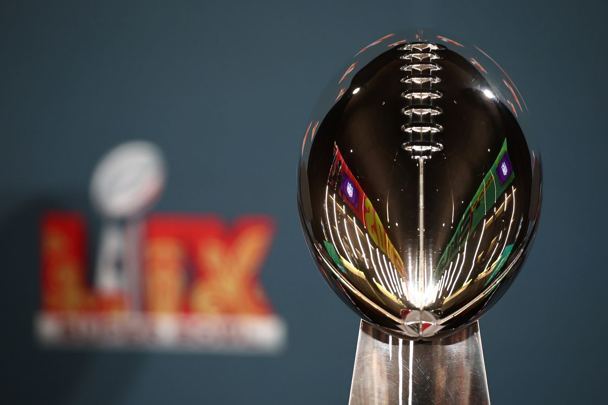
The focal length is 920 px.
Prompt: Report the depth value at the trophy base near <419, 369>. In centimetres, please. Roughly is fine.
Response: Around 65 cm

